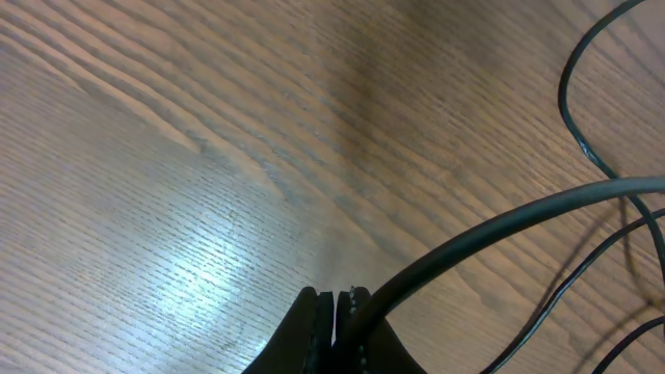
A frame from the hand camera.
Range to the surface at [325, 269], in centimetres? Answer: Roughly 23.0 cm from the viewpoint.
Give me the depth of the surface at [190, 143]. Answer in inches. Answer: Roughly 8.3 in from the viewpoint.
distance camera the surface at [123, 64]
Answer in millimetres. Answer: 202 mm or so.
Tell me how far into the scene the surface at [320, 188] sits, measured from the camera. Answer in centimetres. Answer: It's about 22.3 cm away.
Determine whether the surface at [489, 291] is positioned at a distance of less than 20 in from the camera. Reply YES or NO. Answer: YES
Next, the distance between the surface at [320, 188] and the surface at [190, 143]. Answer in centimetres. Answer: Roughly 8.7 cm in a straight line.
